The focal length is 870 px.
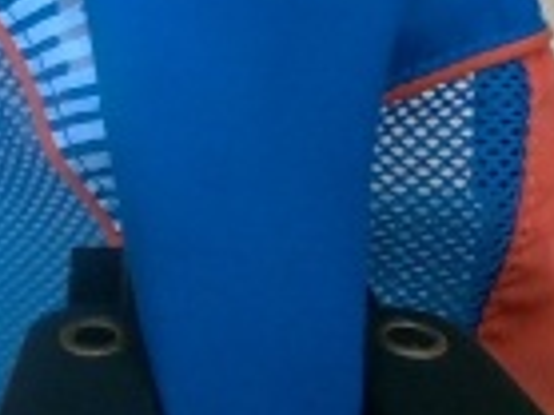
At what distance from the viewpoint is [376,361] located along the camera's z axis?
0.255 ft

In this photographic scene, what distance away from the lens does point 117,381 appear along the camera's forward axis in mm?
71

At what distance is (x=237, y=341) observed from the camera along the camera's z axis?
0.240 feet

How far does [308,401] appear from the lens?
0.239 feet

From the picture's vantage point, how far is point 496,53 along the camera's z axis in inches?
4.05

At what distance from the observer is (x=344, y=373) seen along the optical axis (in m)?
0.074
